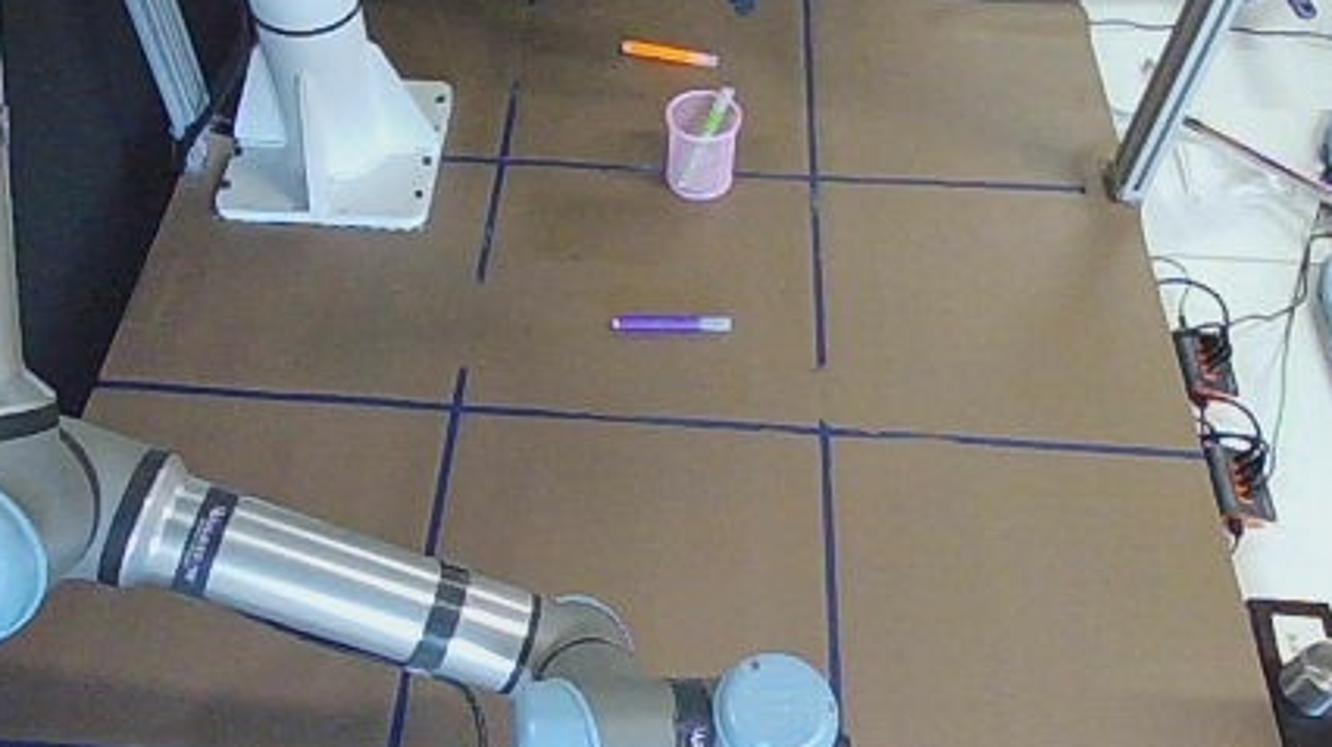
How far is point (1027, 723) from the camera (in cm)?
105.0
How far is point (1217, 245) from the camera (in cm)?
154.6
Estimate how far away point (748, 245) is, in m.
1.40
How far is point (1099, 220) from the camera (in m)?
1.42
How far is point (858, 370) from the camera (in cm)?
128.6
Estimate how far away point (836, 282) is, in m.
1.36
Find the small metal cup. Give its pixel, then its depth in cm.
(1324, 676), 109.1 cm
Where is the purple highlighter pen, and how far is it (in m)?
(620, 323), 1.320 m
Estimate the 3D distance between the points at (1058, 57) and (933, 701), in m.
1.01
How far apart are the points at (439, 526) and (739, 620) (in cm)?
31.5
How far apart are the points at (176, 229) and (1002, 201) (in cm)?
101.9
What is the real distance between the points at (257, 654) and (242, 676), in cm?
2.5
